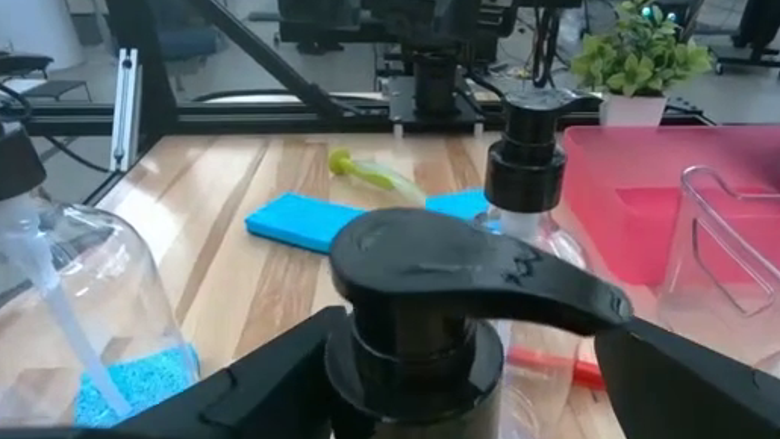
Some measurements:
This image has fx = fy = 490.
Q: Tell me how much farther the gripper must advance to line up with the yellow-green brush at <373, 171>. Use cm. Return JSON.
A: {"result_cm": 42.0}
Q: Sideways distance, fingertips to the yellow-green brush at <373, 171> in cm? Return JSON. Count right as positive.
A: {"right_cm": -6.4}
